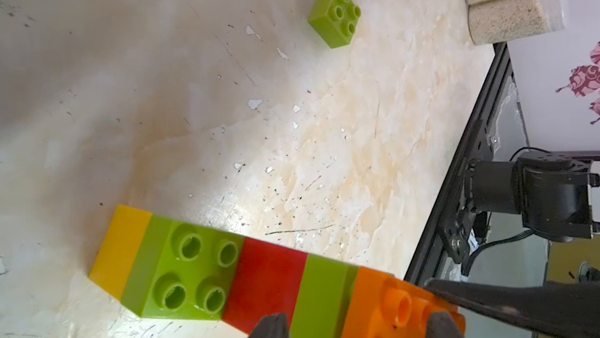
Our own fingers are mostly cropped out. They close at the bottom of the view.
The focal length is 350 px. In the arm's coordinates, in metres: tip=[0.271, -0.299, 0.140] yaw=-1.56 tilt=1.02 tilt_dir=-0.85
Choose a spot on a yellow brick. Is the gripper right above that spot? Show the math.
Yellow brick: at (130, 220)
Spot straight below the gripper: (215, 287)
Offset right in the image ~ -0.017 m
Offset up in the image ~ 0.022 m
Image right, in the arm's axes = (cos(yaw), sin(yaw)) = (cos(-1.56), sin(-1.56)) = (0.011, -1.000)
Image up, in the arm's axes = (-sin(yaw), cos(yaw)) = (1.000, 0.011)
Move = offset right * image right + offset up * image up = -0.017 * (0.011, -1.000) + 0.022 * (1.000, 0.011) = (0.022, 0.017) m
Target = tip + move = (0.271, -0.299) + (0.022, 0.017) = (0.293, -0.282) m
Length of the move = sqrt(0.022**2 + 0.017**2) = 0.028 m
Lined up (within 0.02 m)? 0.028 >= 0.02, so no
